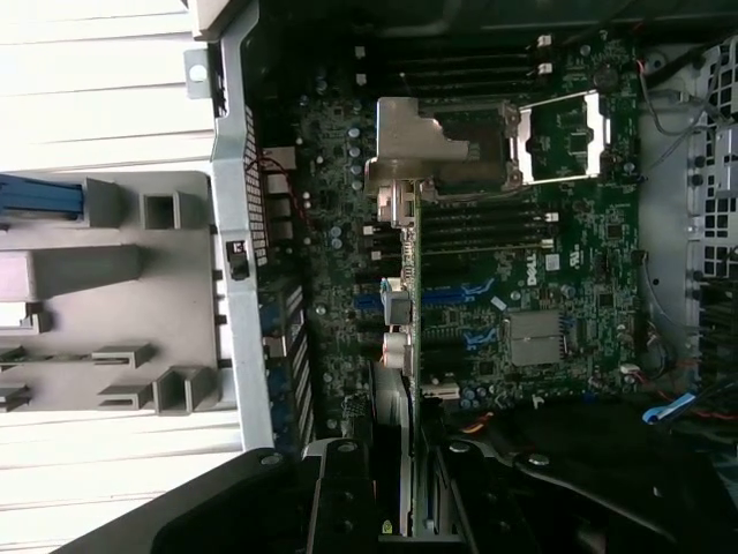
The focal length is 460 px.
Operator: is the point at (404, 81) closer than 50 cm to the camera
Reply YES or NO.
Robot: YES
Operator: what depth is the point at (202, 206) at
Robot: about 38.6 cm
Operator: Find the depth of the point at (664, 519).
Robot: about 7.7 cm
